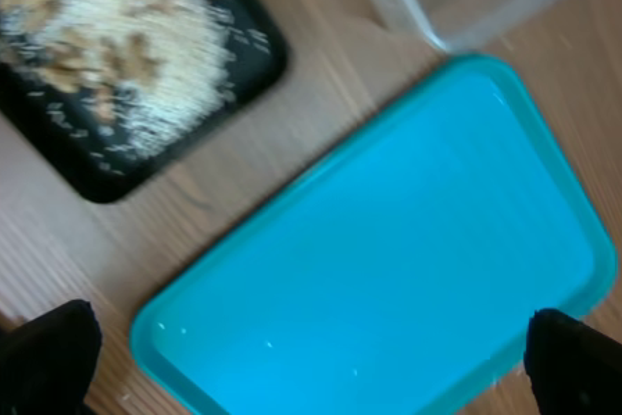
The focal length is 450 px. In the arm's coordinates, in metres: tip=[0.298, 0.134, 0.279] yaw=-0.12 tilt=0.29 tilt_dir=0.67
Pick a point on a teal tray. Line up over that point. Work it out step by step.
Teal tray: at (350, 310)
Spot straight below the gripper: (241, 122)
Gap right in the image ~ 0.096 m
Gap up in the image ~ -0.181 m
Image right, in the arm's axes = (cos(yaw), sin(yaw)) = (cos(-0.12), sin(-0.12)) = (0.993, -0.120)
Image up, in the arm's axes = (-sin(yaw), cos(yaw)) = (0.120, 0.993)
Move = gap right * image right + gap up * image up = 0.096 * (0.993, -0.120) + (-0.181) * (0.120, 0.993) = (0.074, -0.191) m
Goal = tip + move = (0.298, 0.134) + (0.074, -0.191) = (0.372, -0.057) m
Distance to move = sqrt(0.074**2 + (-0.191)**2) = 0.205 m
Lined up before the move (within 0.02 m)? 0.205 >= 0.02, so no
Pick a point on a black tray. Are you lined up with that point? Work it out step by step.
Black tray: at (104, 172)
Spot straight below the gripper: (241, 122)
Gap right in the image ~ -0.106 m
Gap up in the image ~ -0.037 m
Image right, in the arm's axes = (cos(yaw), sin(yaw)) = (cos(-0.12), sin(-0.12)) = (0.993, -0.120)
Image up, in the arm's axes = (-sin(yaw), cos(yaw)) = (0.120, 0.993)
Move = gap right * image right + gap up * image up = -0.106 * (0.993, -0.120) + (-0.037) * (0.120, 0.993) = (-0.110, -0.024) m
Goal = tip + move = (0.298, 0.134) + (-0.110, -0.024) = (0.188, 0.110) m
Distance to move = sqrt((-0.110)**2 + (-0.024)**2) = 0.113 m
Lined up (within 0.02 m)? 0.113 >= 0.02, so no
